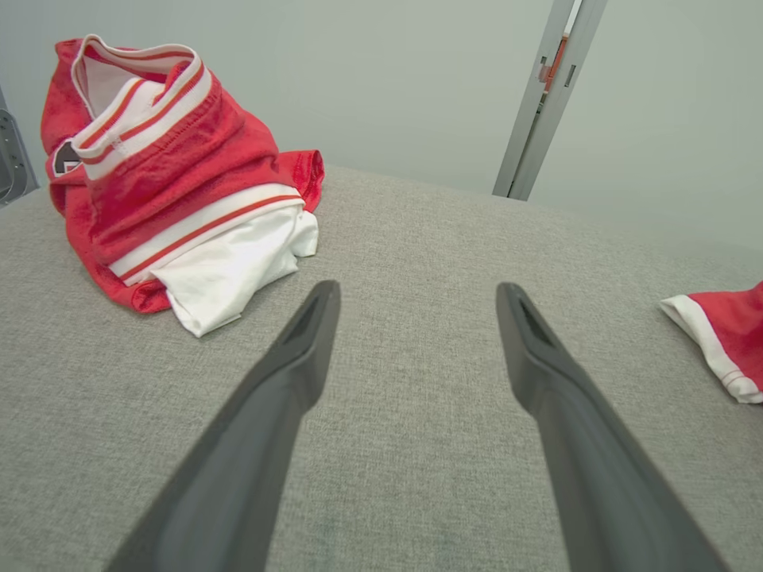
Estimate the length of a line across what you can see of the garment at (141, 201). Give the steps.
True size ≈ 13.4 cm
Opposite edges: (87, 268), (229, 94)
Apparent size = √((229 − 87)² + (268 − 94)²) = 225 px
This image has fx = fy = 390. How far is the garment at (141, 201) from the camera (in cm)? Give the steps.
Distance = focal length × true size ÷ apparent size = 390 × 13.4 ÷ 225 = 23.2 cm
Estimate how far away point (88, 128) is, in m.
0.208
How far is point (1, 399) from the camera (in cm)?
17.2
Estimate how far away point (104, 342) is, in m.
0.204
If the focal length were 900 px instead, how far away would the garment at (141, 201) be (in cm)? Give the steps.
Distance = focal length × true size ÷ apparent size = 900 × 13.4 ÷ 225 = 53.6 cm
